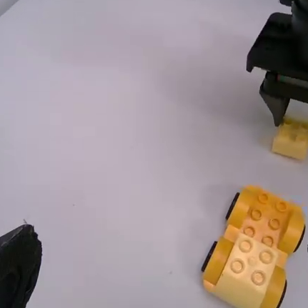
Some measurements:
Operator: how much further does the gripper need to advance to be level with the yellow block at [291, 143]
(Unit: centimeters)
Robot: ~16.9 cm
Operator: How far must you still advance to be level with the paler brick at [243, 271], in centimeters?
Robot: ~6.7 cm
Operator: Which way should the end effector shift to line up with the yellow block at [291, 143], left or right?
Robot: Right
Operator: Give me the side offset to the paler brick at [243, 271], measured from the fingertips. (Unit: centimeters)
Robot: 5.2 cm right
